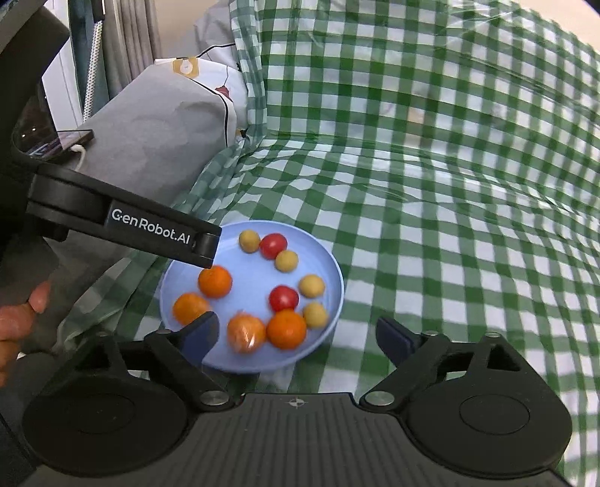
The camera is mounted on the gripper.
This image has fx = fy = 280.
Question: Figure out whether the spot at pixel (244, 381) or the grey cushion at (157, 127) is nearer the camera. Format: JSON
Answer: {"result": "spot at pixel (244, 381)"}

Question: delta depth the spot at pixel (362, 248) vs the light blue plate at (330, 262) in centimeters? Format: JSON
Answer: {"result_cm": 5.1}

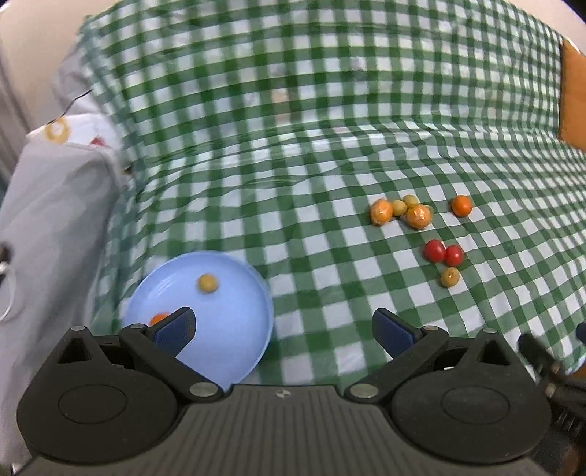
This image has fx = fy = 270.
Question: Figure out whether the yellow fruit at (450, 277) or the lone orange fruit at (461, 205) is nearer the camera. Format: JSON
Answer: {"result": "yellow fruit"}

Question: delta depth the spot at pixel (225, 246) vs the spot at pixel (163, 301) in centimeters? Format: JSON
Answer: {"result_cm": 6.6}

